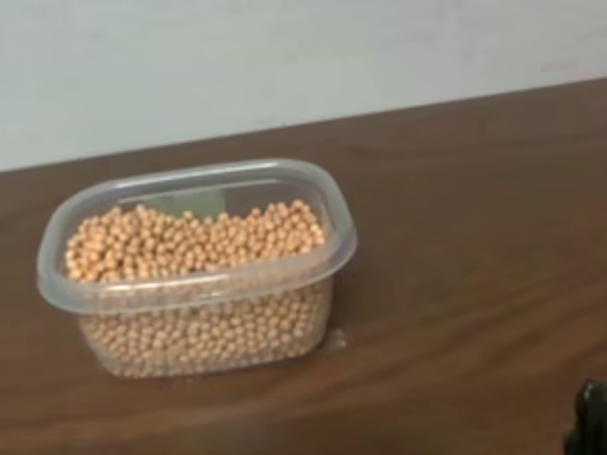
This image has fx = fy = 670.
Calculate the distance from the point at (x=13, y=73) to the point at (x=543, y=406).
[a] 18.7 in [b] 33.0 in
a
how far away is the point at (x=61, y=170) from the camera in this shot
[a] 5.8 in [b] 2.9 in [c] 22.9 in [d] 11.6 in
c
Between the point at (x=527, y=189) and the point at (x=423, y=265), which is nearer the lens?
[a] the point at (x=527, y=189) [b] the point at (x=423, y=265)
b
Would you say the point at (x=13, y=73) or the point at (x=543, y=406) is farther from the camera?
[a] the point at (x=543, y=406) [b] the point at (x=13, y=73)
b
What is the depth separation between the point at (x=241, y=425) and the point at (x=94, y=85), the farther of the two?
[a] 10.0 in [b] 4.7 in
a
